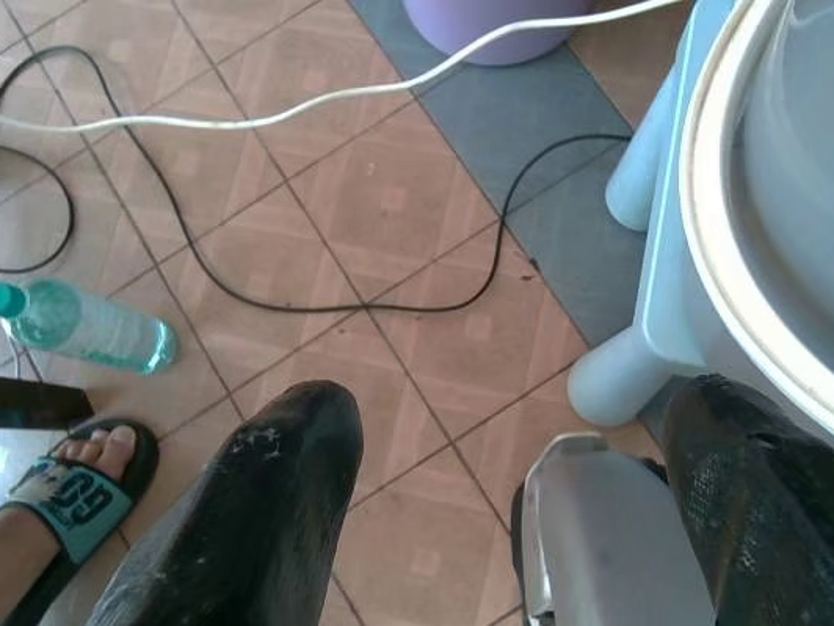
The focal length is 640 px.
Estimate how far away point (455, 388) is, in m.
0.716
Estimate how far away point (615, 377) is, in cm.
57.4
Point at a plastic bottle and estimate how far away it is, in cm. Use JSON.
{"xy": [55, 317], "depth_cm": 58.0}
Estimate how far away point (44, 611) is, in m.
0.675
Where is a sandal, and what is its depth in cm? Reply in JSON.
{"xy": [80, 502], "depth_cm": 68.2}
